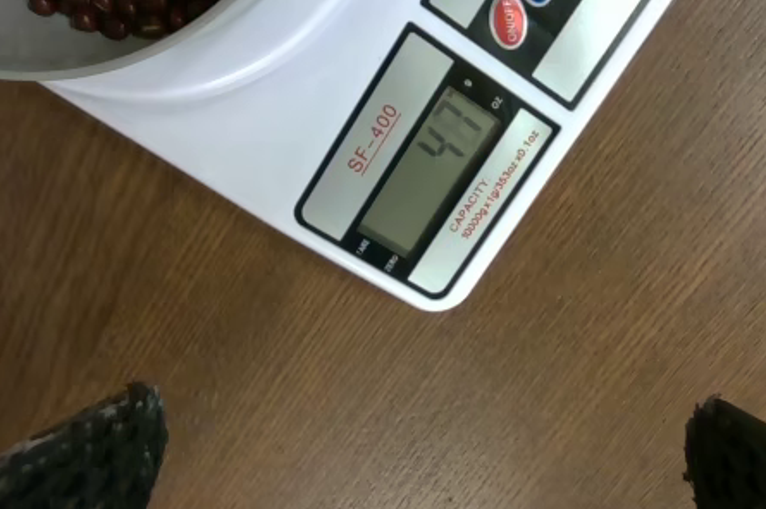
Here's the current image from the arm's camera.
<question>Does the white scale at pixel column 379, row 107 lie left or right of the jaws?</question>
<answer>left</answer>
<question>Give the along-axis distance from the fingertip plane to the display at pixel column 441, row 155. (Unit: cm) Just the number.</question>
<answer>9.3</answer>
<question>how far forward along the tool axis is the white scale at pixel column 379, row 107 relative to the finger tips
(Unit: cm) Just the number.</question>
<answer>9.4</answer>
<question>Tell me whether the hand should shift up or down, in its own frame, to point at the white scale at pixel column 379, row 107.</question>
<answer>up</answer>
